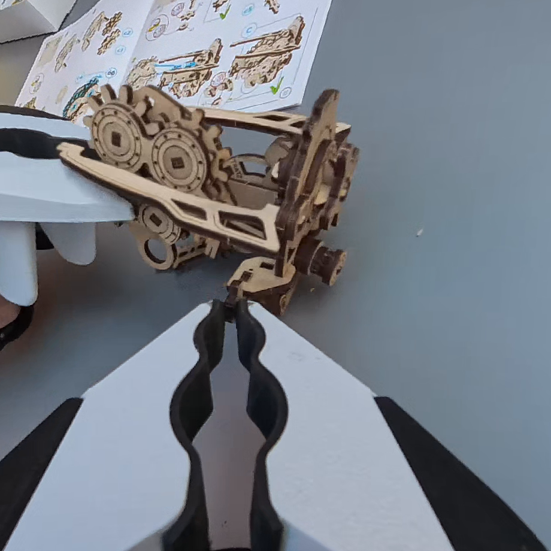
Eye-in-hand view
the depth at pixel <381, 340> in cm? 16.6 cm from the camera.
Is the model at pixel <218, 173> nearer to the camera than the instruction booklet at pixel <199, 18>, or the other way round? The model.
How far is the instruction booklet at pixel <199, 18> away from the model at pixel <218, 173> in cm? Around 21.1 cm.
Distance from camera: which is greater, pixel <429, 537> or pixel <363, 251>? My answer is pixel <363, 251>.
